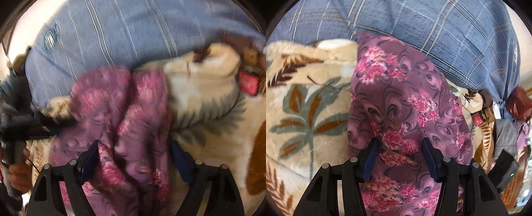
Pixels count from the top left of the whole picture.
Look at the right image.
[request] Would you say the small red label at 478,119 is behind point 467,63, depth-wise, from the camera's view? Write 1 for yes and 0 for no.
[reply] 1
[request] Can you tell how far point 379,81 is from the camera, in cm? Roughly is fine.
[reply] about 11 centimeters
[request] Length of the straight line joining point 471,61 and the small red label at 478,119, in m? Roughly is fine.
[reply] about 0.23 meters
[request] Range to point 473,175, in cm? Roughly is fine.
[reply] about 5 centimeters
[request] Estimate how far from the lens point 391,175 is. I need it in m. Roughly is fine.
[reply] about 0.09 meters
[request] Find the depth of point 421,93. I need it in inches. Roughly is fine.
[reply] about 5 inches
